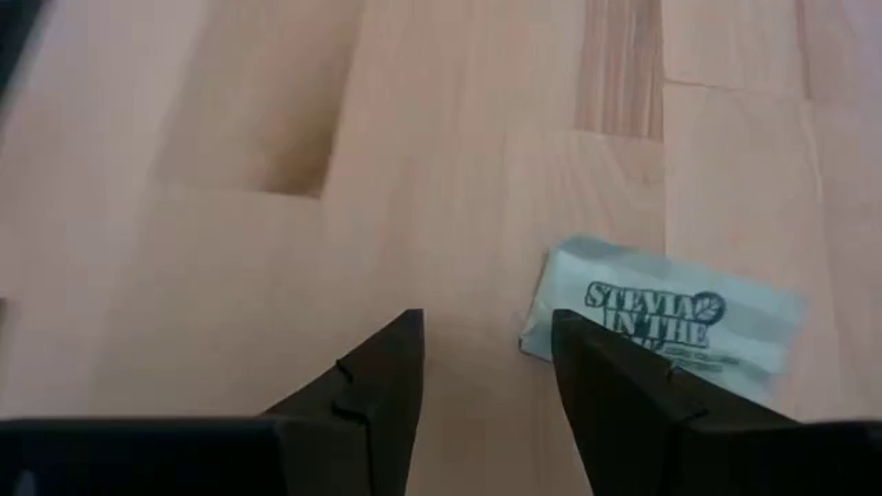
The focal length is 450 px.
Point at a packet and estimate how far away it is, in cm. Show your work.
Pixel: (666, 320)
Endpoints: (537, 290), (788, 355)
Apparent size = √((788 − 537)² + (355 − 290)²) = 259 px
Real size ≈ 6.8 cm
Depth = focal length × real size ÷ apparent size = 450 × 6.8 ÷ 259 = 11.8 cm
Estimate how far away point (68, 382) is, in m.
0.108
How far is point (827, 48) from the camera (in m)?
0.143
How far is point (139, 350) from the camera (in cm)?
11.0
